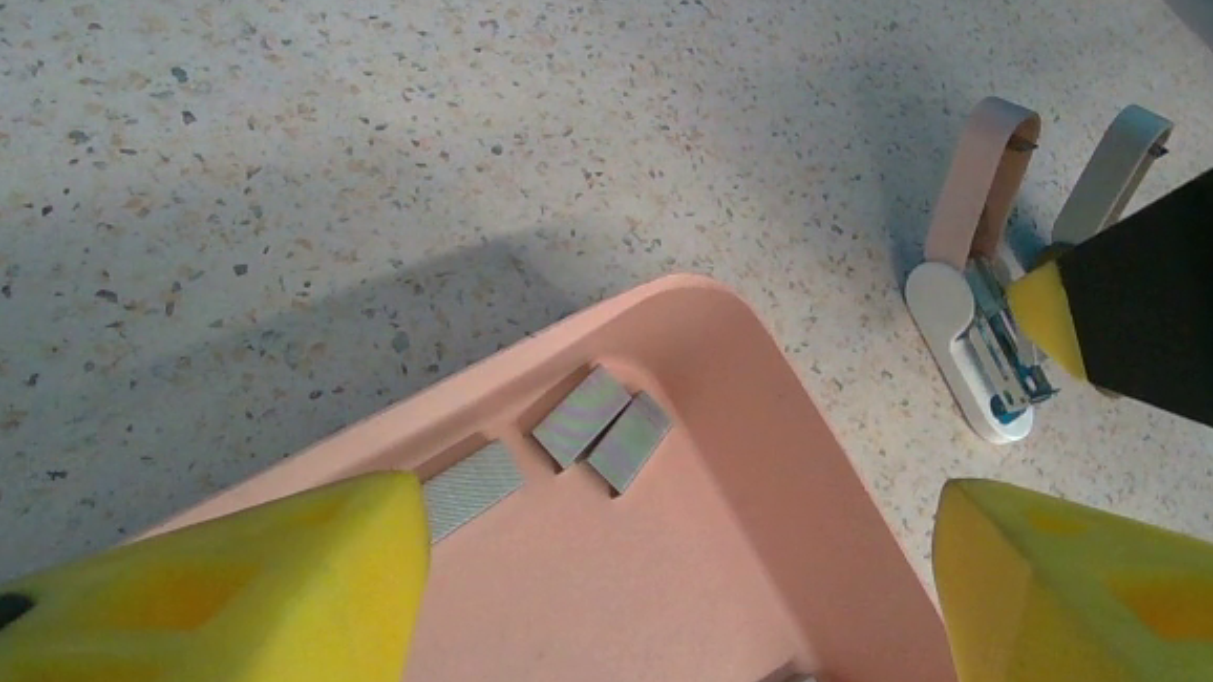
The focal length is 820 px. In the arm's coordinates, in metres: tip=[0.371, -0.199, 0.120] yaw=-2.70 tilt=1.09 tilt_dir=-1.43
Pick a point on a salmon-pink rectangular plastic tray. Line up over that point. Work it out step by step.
Salmon-pink rectangular plastic tray: at (743, 567)
Where the gripper would land: (432, 604)
Gap right in the image ≈ 0.078 m
Gap up in the image ≈ 0.014 m
Image right, in the arm's axes = (cos(yaw), sin(yaw)) = (cos(-2.70), sin(-2.70)) = (-0.904, -0.427)
Image up, in the arm's axes = (-sin(yaw), cos(yaw)) = (0.427, -0.904)
Move = gap right × image right + gap up × image up = 0.078 × (-0.904, -0.427) + 0.014 × (0.427, -0.904) = (-0.065, -0.046) m
Goal = tip + move = (0.371, -0.199) + (-0.065, -0.046) = (0.306, -0.245) m
Length of the move = √((-0.065)² + (-0.046)²) = 0.080 m
Lined up before moving (within 0.02 m)? 0.080 ≥ 0.02, so no
